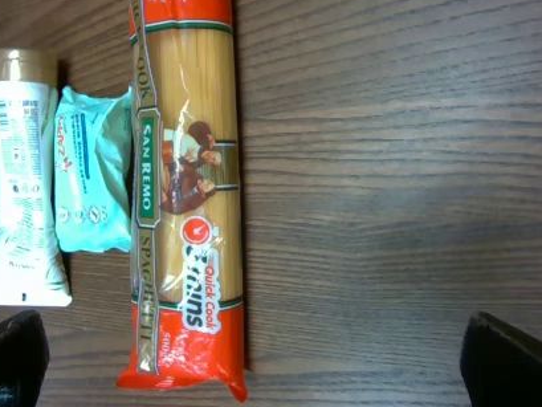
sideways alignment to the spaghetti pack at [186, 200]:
Left 4.3 cm
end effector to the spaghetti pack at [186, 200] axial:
17.2 cm
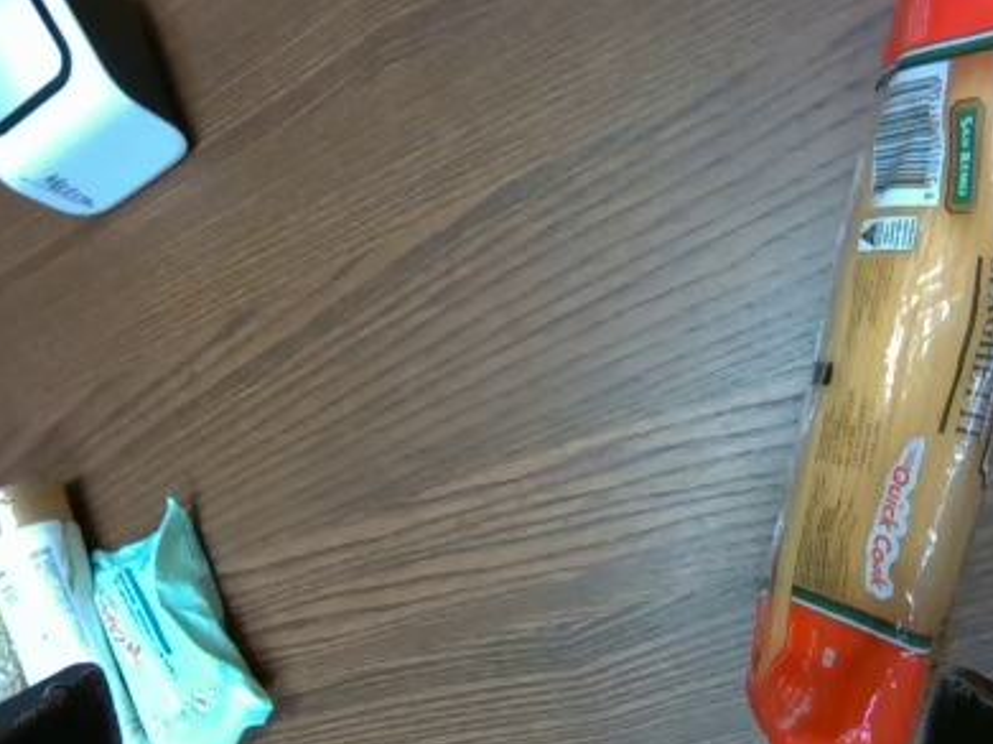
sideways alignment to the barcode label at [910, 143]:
Right 12.4 cm
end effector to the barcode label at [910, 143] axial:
20.3 cm
